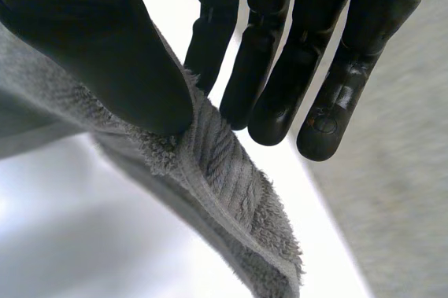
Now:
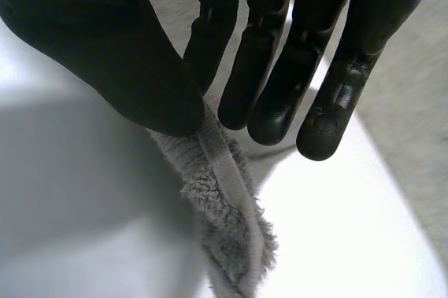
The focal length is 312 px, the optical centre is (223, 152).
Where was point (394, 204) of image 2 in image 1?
[333, 254]
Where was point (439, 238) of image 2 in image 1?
[376, 283]
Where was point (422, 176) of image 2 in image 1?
[361, 231]
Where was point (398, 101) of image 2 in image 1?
[341, 168]
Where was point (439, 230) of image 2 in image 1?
[376, 277]
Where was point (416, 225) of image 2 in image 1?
[354, 272]
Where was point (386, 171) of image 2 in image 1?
[330, 226]
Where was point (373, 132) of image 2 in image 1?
[324, 191]
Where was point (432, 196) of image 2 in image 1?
[369, 248]
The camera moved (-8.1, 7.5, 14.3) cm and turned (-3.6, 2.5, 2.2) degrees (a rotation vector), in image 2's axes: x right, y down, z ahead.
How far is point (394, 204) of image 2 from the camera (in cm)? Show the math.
In image 1: (333, 254)
Lens distortion: small
With the camera's turn undone = (333, 254) rotated by (3.6, -2.5, -2.2) degrees = (319, 228)
Disparity in x = 319 - 394 = -75 px
Pixels from centre = 319 - 223 = 96 px
Depth = (focal length * move right - pixels from centre * move ahead) / disparity = (312 * (-8.1) - 96 * 14.3) / (-75) = (-2527.2 - 1372.8) / (-75) = -3900 / (-75) = 52.0 cm
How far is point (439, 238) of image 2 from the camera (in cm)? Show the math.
In image 1: (376, 283)
Lens distortion: small
With the camera's turn undone = (376, 283) rotated by (3.6, -2.5, -2.2) degrees = (360, 253)
Disparity in x = 360 - 439 = -79 px
Pixels from centre = 360 - 223 = 137 px
Depth = (focal length * move right - pixels from centre * move ahead) / disparity = (312 * (-8.1) - 137 * 14.3) / (-79) = (-2527.2 - 1959.1) / (-79) = -4486.3 / (-79) = 56.8 cm
